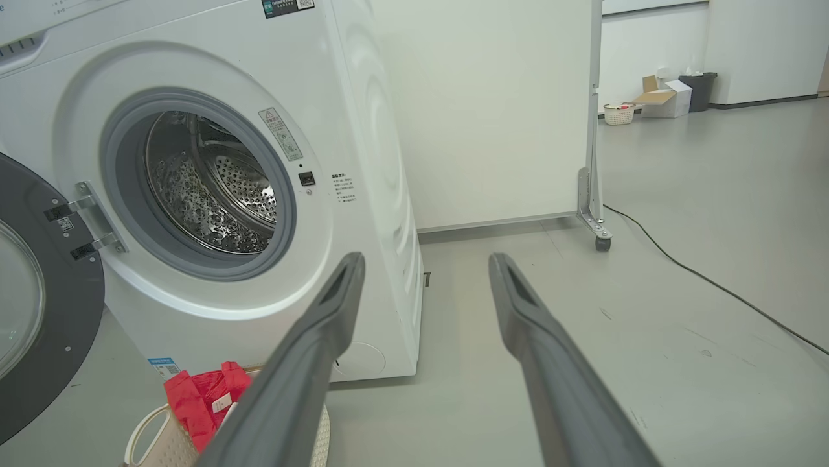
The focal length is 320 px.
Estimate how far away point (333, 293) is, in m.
0.10
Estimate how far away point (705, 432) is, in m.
0.48
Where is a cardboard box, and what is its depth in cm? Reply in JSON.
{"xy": [666, 102], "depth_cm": 262.1}
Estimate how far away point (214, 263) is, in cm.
60.0
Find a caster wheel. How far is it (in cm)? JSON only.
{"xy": [603, 242], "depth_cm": 95.2}
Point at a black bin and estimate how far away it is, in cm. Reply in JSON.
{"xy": [701, 83], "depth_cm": 259.1}
